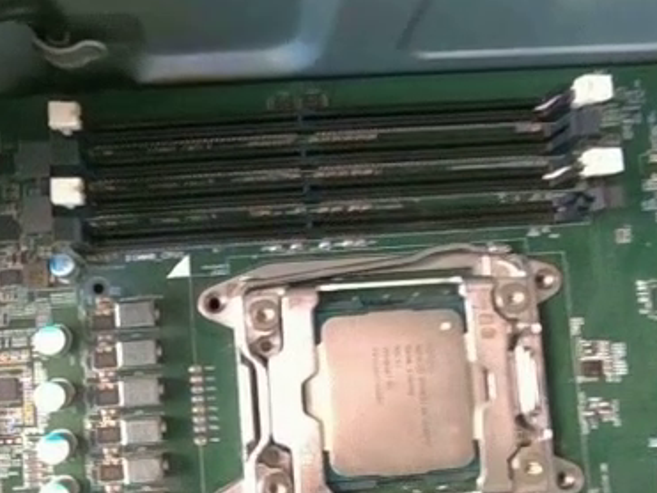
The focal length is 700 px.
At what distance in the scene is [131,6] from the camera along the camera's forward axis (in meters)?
0.169

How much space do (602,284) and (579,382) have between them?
2.9cm

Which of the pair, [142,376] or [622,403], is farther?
[622,403]

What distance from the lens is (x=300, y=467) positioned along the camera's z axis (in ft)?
0.595

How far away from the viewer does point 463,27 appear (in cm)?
19.3

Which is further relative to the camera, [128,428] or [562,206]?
[562,206]

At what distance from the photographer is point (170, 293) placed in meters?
0.192

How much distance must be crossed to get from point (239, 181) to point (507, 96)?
3.27 inches

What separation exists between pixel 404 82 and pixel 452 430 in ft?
0.328

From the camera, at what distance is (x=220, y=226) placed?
0.637 ft

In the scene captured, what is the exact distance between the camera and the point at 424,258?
20.2 centimetres

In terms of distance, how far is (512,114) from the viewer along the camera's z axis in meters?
0.211

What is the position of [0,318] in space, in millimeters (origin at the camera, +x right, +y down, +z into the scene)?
(-90, 20, 184)

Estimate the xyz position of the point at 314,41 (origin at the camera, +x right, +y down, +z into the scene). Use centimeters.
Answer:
(-0.4, -5.5, 19.3)

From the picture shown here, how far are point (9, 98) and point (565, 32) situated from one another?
0.156 m

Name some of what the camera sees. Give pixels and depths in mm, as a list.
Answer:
- cpu cover (519, 399): 194 mm

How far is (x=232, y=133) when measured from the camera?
0.652ft
